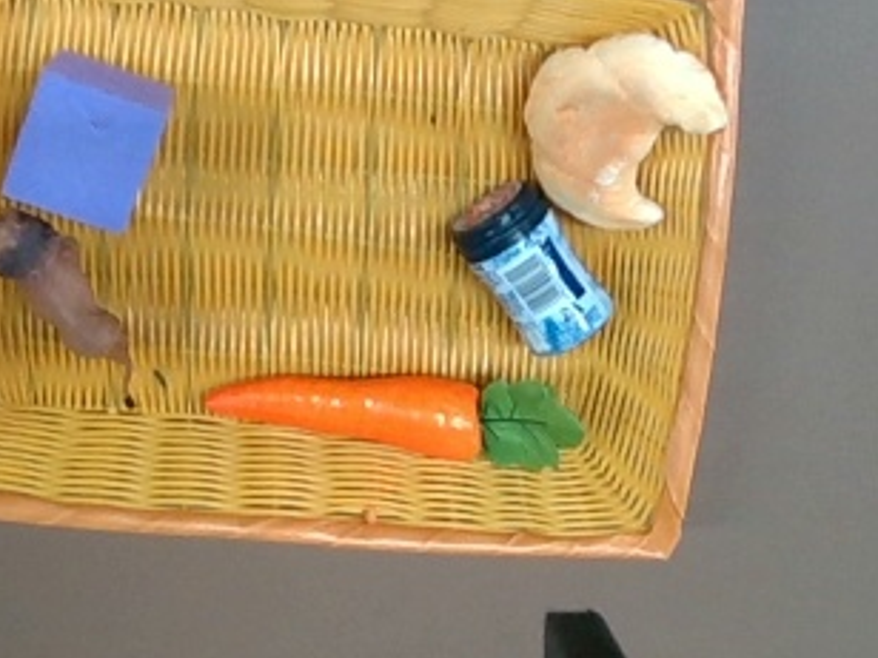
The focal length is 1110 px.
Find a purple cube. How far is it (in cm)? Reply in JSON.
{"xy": [92, 132], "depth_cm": 49.3}
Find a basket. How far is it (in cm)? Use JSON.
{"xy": [352, 75], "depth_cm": 55.2}
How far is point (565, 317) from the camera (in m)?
0.532
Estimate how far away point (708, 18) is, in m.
0.494
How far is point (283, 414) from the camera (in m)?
0.570
